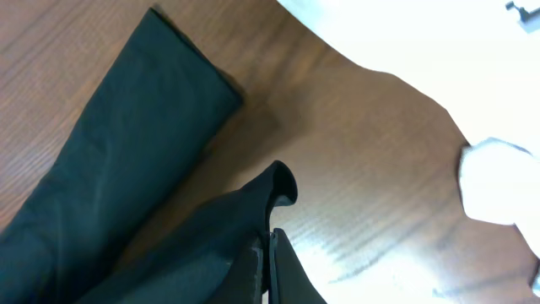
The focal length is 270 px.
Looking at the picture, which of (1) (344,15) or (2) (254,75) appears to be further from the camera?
(2) (254,75)

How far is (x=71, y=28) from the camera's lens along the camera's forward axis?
277 mm

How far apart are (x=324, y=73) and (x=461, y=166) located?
126mm

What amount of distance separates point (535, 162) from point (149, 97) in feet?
1.039

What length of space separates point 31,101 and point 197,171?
211 millimetres

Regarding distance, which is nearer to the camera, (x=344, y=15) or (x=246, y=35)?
(x=344, y=15)

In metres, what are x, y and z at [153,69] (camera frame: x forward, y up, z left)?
(0.260, 0.077, 0.108)

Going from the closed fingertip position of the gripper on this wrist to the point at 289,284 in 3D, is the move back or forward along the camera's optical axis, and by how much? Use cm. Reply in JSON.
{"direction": "back", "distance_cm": 3.4}

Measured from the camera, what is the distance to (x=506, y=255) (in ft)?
0.682

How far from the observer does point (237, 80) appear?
0.242 metres

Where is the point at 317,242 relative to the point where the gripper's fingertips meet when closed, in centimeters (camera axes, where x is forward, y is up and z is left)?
(14.7, -4.6, -4.5)

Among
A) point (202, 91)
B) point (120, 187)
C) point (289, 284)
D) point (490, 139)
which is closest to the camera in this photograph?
point (289, 284)

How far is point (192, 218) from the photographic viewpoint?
26.4 cm

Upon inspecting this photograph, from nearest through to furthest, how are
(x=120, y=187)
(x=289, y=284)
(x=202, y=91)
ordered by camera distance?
(x=289, y=284) → (x=202, y=91) → (x=120, y=187)

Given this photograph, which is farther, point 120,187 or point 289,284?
point 120,187

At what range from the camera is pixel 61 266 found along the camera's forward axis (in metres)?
0.306

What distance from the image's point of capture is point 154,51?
10.15 inches

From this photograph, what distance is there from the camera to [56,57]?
0.285 m

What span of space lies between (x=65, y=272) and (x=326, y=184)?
0.308 meters

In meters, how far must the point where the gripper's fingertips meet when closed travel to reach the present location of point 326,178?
0.148

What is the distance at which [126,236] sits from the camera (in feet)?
0.954

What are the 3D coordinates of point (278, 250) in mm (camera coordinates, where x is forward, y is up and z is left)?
(77, -28, -3)

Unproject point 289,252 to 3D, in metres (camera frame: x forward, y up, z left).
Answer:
(0.076, -0.028, -0.006)

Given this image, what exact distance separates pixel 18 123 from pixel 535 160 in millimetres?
487

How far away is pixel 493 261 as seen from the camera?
210mm

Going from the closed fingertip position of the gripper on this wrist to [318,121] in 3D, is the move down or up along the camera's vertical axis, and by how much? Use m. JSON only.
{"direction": "up", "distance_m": 0.060}

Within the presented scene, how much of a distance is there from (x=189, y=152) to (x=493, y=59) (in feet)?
0.830
